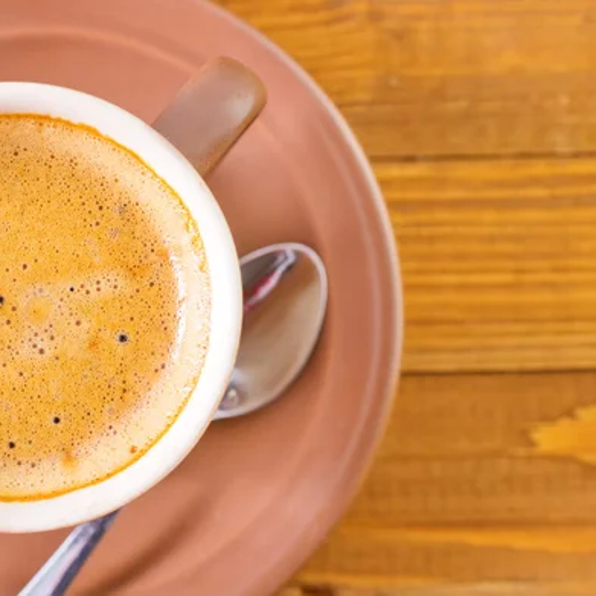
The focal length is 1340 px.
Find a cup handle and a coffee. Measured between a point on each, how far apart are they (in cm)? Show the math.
Cup handle: at (212, 112), depth ~ 24.3 cm
Coffee: at (19, 307), depth ~ 26.6 cm
Difference across the image ~ 5.1 cm
Depth difference = 26.6 - 24.3 = 2.3 cm
Straight-line distance = sqrt(difference across the image**2 + depth difference**2) = sqrt(5.1**2 + 2.3**2) = 5.6 cm
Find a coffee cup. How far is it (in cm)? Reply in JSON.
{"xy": [159, 150], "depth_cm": 24.7}
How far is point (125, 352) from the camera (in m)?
0.27
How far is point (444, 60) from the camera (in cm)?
29.2
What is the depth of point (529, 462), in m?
0.29
